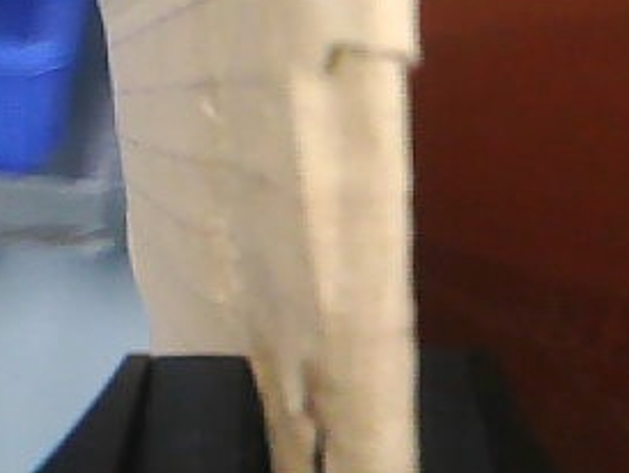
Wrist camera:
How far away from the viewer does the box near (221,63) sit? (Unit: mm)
Close to 108 millimeters.
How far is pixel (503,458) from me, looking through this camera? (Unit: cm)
Maybe 8.9 centimeters.
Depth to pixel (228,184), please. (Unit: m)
Looks like 0.108 meters.
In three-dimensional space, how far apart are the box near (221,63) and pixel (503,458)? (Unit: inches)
Straight line: 1.8 inches.
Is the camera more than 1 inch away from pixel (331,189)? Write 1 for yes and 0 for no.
1
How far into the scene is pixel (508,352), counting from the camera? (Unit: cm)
It's 21.6 centimeters away.
